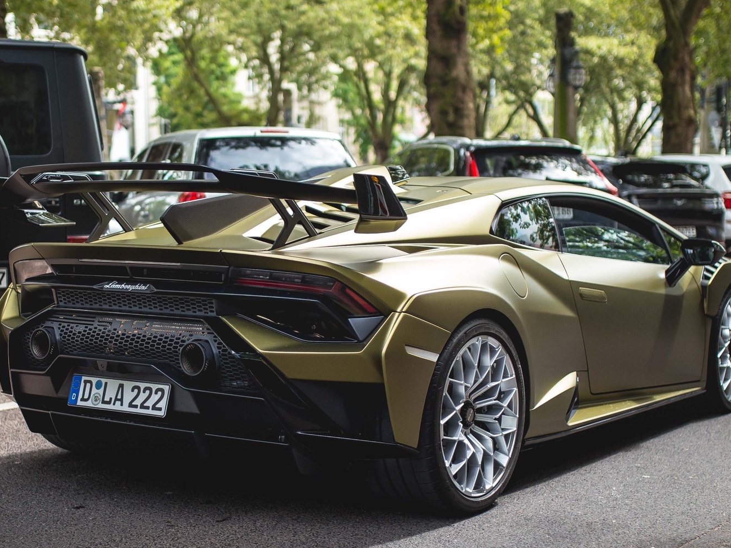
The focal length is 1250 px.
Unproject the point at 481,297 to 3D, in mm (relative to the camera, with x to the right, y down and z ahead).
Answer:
(442, 89, 4799)

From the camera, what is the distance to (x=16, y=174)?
4.97 m

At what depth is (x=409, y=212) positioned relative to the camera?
520 cm

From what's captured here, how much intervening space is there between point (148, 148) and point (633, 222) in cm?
813

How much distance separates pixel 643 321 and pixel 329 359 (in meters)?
2.23

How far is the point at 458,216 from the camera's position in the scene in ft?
17.2

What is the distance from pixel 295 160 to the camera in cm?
1156

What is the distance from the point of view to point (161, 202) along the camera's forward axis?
1148cm

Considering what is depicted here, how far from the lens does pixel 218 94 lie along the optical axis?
2073 inches

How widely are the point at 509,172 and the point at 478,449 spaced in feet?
29.3

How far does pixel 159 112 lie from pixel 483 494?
162 feet

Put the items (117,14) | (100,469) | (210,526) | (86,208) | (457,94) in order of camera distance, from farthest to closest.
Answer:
1. (117,14)
2. (457,94)
3. (86,208)
4. (100,469)
5. (210,526)

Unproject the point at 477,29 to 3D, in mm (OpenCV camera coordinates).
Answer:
(2543, -5554, 28809)

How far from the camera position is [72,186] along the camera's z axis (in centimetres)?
479

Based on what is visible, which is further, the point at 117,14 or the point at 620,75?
the point at 620,75

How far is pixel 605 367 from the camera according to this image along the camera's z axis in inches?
224

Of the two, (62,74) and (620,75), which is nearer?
(62,74)

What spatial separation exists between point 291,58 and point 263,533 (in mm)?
38185

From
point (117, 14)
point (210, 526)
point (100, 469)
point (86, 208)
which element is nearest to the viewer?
point (210, 526)

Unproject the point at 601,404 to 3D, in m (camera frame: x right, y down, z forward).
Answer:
(1.07, 0.59, 5.71)

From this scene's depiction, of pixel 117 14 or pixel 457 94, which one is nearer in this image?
pixel 457 94

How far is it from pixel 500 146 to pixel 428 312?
9.25 metres

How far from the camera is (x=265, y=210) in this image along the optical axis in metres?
5.31
